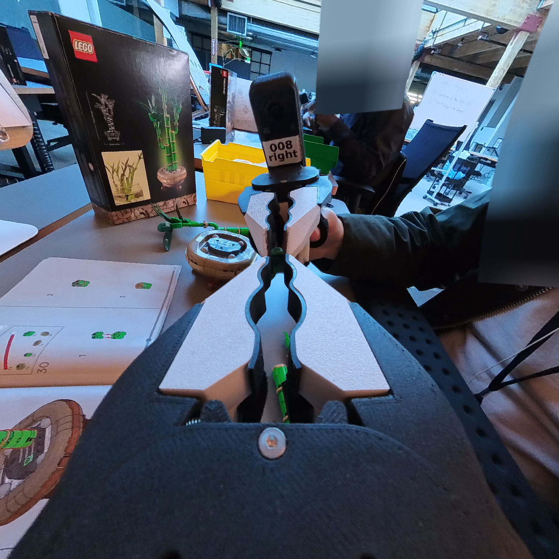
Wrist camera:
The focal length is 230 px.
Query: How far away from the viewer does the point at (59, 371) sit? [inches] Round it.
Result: The point at (59, 371) sits about 8 in away.
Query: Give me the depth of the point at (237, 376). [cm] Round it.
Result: 7 cm from the camera.
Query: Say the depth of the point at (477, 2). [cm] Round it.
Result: Looks like 396 cm.
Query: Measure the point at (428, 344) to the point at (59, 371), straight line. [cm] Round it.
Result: The distance is about 41 cm.
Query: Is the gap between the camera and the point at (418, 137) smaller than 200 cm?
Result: yes
